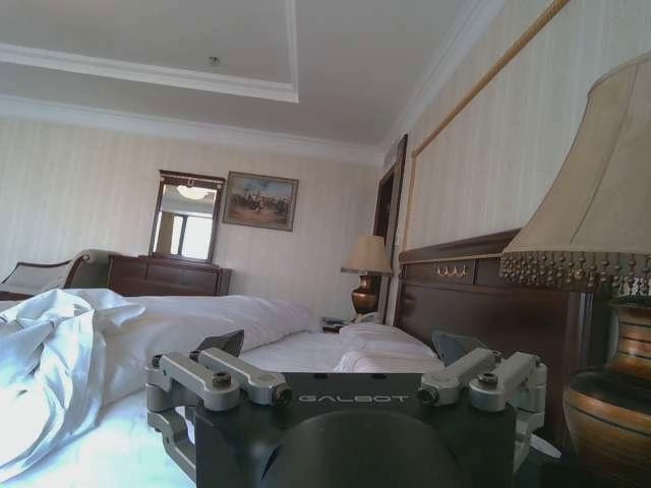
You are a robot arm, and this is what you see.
[INFO] depth reading for the spot at (57, 293): 1.09 meters
[INFO] depth reading for the spot at (163, 278): 3.91 meters
[INFO] depth reading for the spot at (236, 145): 4.46 meters
[INFO] depth reading for the spot at (404, 122): 3.52 meters
